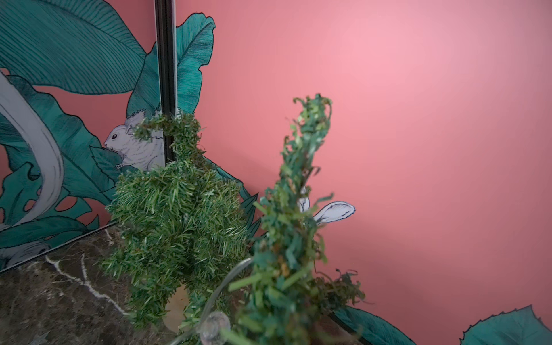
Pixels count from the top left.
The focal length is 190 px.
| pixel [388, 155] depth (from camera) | 361 millimetres |
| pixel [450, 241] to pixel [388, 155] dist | 178 millimetres |
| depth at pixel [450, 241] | 346 millimetres |
